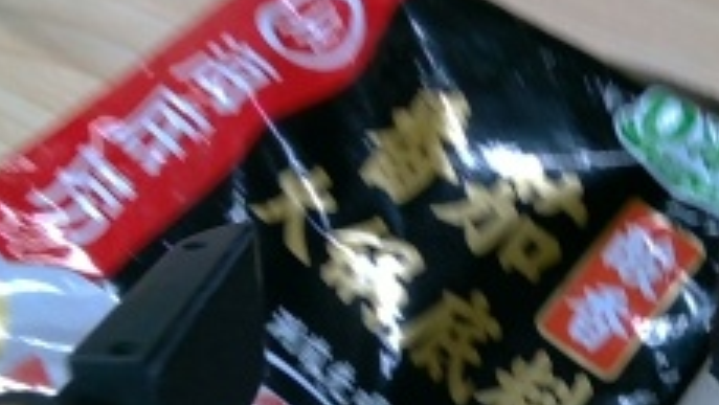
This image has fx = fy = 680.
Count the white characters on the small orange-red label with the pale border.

There are two white characters on it.

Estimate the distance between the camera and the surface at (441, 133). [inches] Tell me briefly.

It's roughly 5.4 in from the lens.

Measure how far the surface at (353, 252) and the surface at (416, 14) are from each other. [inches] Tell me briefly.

2.3 in or so.

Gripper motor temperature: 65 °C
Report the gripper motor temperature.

The gripper motor temperature is 65 °C.

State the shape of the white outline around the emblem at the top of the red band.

The white outline is round.

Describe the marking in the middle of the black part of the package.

Large gold Chinese characters.

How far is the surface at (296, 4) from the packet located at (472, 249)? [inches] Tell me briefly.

That's roughly 3.1 in.

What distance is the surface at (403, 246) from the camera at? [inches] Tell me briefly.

Maybe 5.1 in.

